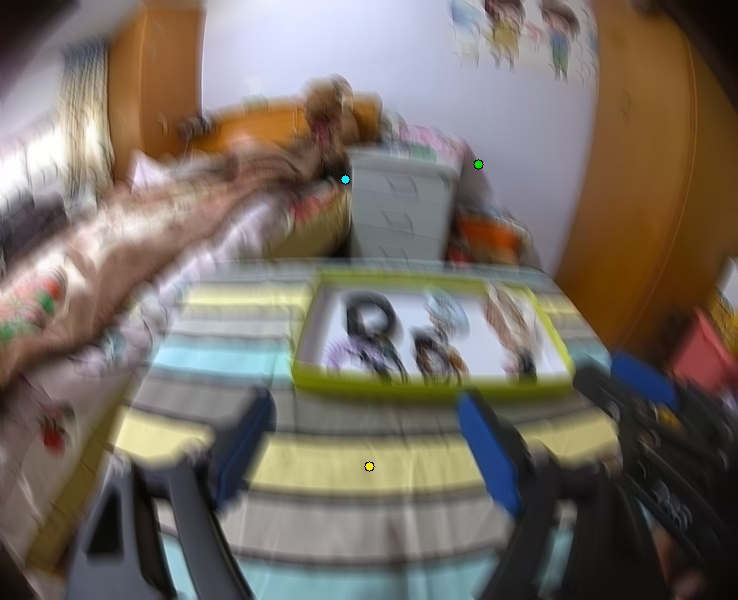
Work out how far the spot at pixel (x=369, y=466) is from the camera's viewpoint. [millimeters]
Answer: 191 mm
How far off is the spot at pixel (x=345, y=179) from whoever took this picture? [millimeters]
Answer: 1044 mm
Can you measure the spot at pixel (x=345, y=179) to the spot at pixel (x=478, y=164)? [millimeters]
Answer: 663 mm
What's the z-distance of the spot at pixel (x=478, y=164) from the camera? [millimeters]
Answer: 1150 mm
